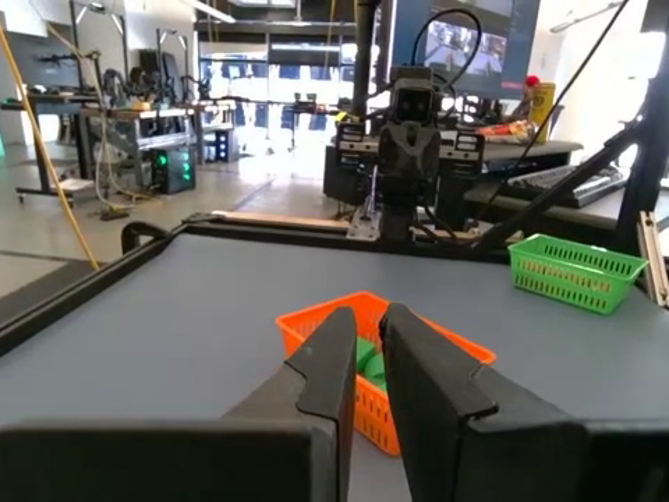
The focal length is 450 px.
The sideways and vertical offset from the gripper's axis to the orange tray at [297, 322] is 3.7 cm left and 13.8 cm down.
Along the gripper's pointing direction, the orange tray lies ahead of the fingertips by 26.1 cm.
